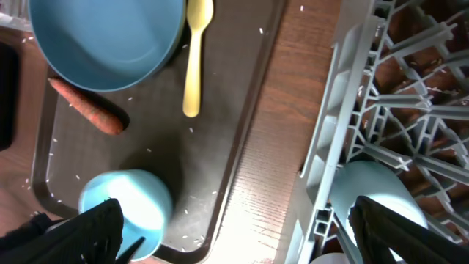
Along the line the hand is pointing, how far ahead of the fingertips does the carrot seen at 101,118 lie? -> 21.7cm
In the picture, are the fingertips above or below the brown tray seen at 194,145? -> below
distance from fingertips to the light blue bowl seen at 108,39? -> 32.6cm
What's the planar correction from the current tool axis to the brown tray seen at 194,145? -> 5.1cm left and 7.9cm down
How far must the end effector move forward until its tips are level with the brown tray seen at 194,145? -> 20.9cm
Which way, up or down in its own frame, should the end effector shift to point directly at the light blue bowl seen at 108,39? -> up
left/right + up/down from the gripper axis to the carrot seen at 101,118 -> 17.3cm left and 4.3cm down
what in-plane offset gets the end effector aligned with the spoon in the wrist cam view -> 4.1cm left and 8.0cm up
